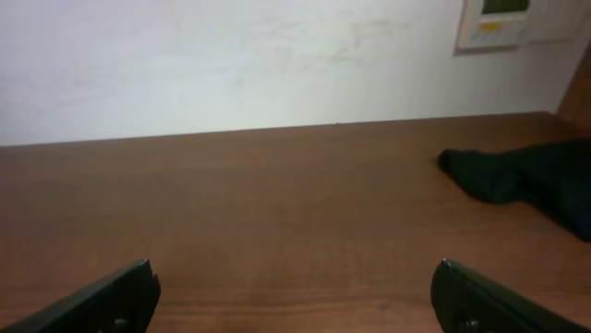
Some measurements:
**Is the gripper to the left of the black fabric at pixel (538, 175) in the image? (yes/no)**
Yes.

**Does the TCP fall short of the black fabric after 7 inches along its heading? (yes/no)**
Yes.

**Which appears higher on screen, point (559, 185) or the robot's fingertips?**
Point (559, 185).

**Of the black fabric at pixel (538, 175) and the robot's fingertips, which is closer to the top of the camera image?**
The black fabric at pixel (538, 175).

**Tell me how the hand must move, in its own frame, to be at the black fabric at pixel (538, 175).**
12.6 inches right, 4.0 inches down, 11.0 inches forward.

